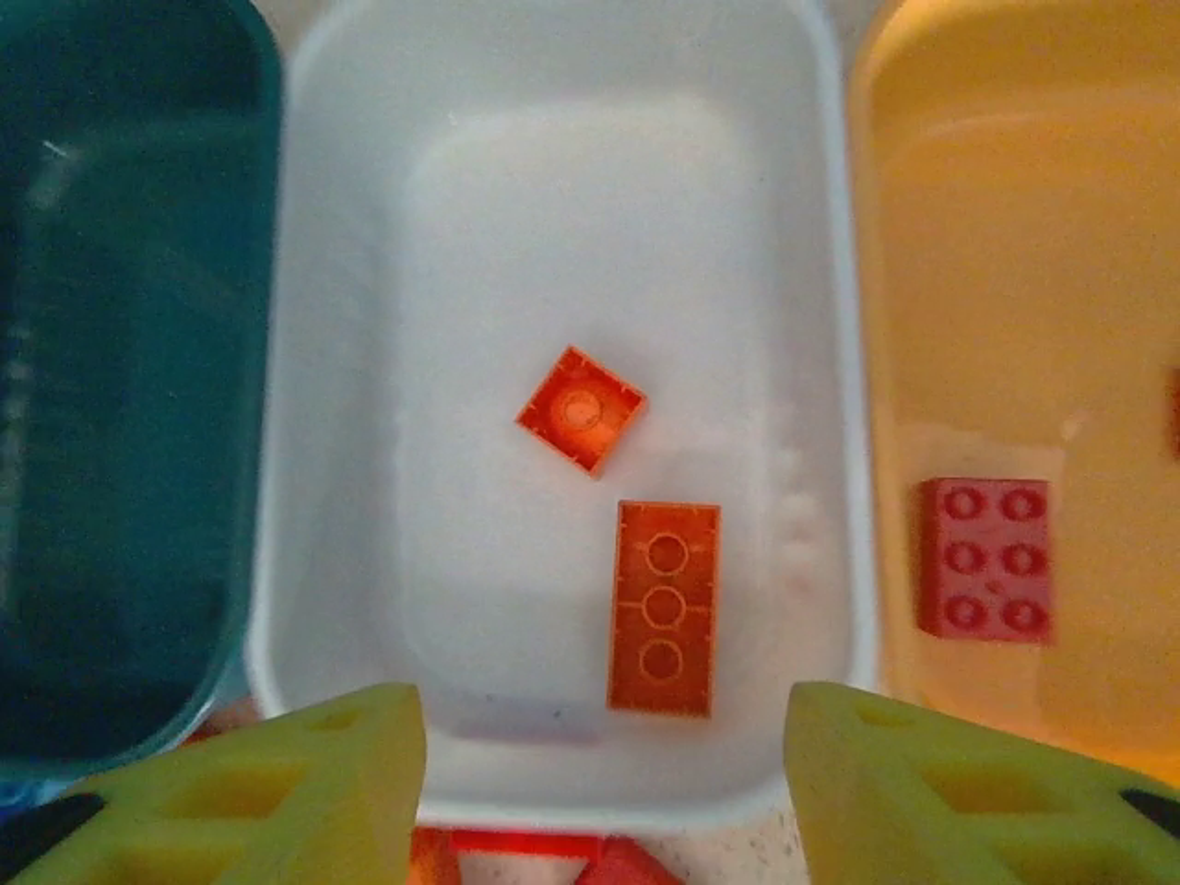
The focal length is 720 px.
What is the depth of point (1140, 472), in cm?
22.5
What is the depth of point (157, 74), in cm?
25.9
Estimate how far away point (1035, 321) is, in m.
0.235
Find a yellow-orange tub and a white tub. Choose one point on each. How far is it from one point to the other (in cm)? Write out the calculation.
Yellow-orange tub: pixel (1005, 277), depth: about 23.8 cm
White tub: pixel (554, 203), depth: about 26.4 cm
Difference across the image: about 15.5 cm
Depth difference = 26.4 - 23.8 = 2.6 cm
Straight-line distance = sqrt(difference across the image^2 + depth difference^2) = sqrt(15.5^2 + 2.6^2) = 15.7 cm
